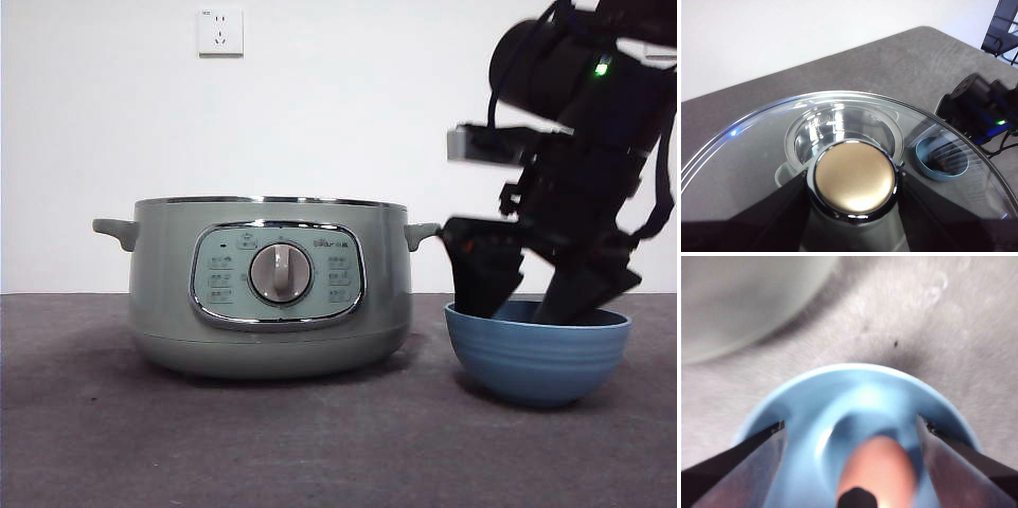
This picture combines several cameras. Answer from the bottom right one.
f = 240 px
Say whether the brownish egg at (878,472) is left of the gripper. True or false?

False

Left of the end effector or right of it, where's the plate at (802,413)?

Going by the photo, left.

